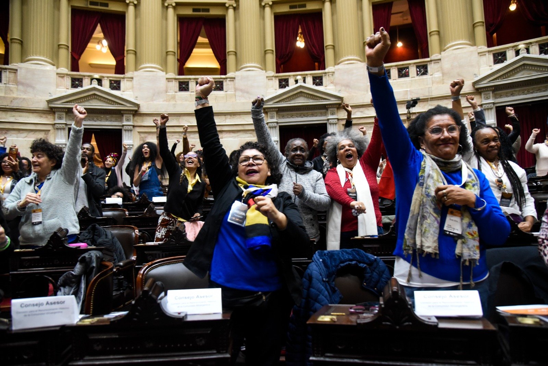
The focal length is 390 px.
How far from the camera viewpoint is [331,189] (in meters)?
3.20

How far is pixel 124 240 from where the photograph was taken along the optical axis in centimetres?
361

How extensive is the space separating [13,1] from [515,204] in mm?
14309

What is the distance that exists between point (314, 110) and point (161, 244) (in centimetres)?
958

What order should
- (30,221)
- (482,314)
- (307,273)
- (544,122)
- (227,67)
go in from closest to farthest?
(482,314)
(307,273)
(30,221)
(544,122)
(227,67)

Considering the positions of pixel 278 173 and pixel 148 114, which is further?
pixel 148 114

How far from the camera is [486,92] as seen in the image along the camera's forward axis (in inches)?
417

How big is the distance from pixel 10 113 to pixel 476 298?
41.5 ft

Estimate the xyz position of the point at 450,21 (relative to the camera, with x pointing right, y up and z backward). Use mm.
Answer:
(5134, 4687, -11281)

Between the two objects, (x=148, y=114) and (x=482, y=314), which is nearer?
(x=482, y=314)

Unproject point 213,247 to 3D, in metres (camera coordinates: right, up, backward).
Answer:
(-0.28, -0.30, -1.82)

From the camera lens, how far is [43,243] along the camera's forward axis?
3.00 meters

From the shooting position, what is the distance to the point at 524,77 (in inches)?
399

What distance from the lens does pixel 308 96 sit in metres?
11.7

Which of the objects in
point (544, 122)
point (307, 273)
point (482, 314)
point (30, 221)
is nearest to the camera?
point (482, 314)

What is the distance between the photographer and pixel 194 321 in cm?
140

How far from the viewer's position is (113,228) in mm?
3721

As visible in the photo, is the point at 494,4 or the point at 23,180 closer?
the point at 23,180

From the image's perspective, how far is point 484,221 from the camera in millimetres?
1569

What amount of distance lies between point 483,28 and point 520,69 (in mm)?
1822

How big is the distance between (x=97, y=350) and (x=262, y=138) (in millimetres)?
1806

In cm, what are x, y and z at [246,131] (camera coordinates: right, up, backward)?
(-85, 157, -1187)

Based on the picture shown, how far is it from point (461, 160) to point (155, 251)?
2212mm
